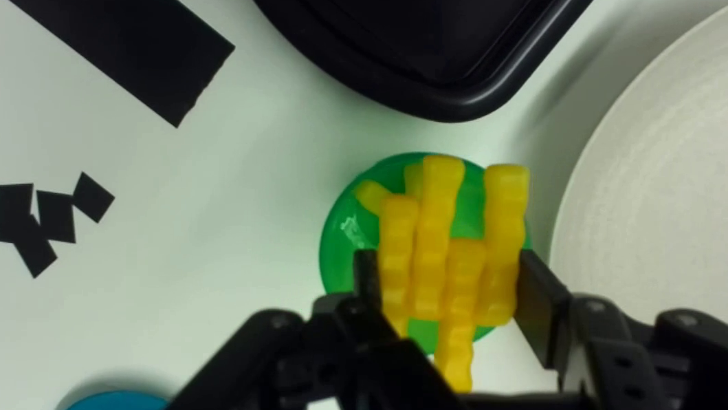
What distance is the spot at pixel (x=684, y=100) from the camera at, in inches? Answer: roughly 9.7 inches
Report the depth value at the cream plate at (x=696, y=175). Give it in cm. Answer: roughly 25.7 centimetres
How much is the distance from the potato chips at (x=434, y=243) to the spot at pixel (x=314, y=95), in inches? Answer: roughly 4.8 inches
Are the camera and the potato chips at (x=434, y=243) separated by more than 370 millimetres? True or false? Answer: false
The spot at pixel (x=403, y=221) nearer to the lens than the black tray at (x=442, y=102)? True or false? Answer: true
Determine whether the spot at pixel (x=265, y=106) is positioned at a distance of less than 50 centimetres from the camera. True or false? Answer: true
